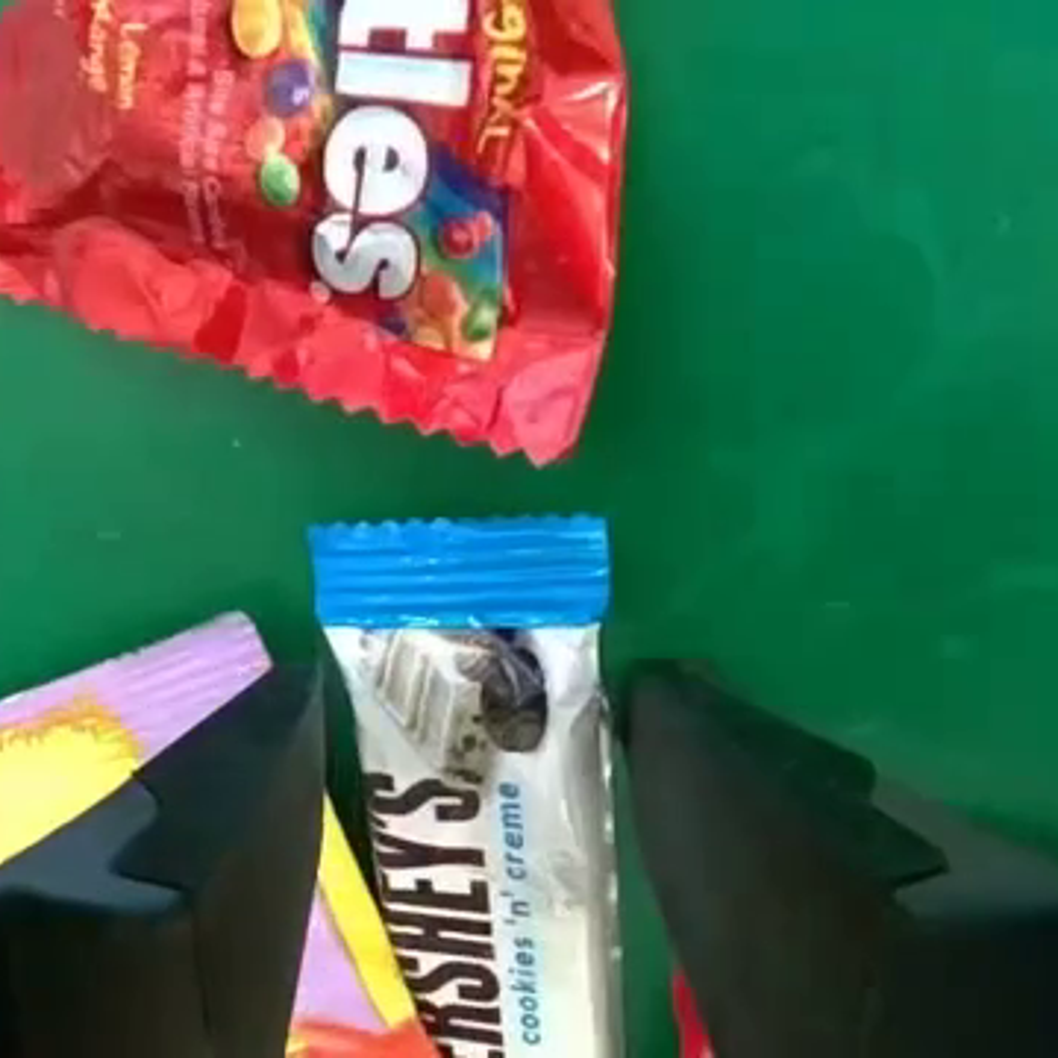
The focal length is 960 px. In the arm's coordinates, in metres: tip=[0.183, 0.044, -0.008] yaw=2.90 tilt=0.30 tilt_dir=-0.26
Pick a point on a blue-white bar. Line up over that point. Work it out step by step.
Blue-white bar: at (465, 768)
Where the gripper would land: (485, 690)
Gap right in the image: about 0.000 m
Gap up in the image: about -0.003 m
Image right, in the arm's axes = (cos(yaw), sin(yaw)) = (cos(2.90), sin(2.90)) = (-0.971, 0.239)
Image up, in the arm's axes = (-sin(yaw), cos(yaw)) = (-0.239, -0.971)
Move = gap right * image right + gap up * image up = 0.000 * (-0.971, 0.239) + (-0.003) * (-0.239, -0.971) = (0.001, 0.003) m
Target = tip + move = (0.183, 0.044) + (0.001, 0.003) = (0.184, 0.047) m
Length of the move = sqrt(0.001^2 + 0.003^2) = 0.003 m
Lined up before moving (within 0.02 m)? 0.003 < 0.02, so yes
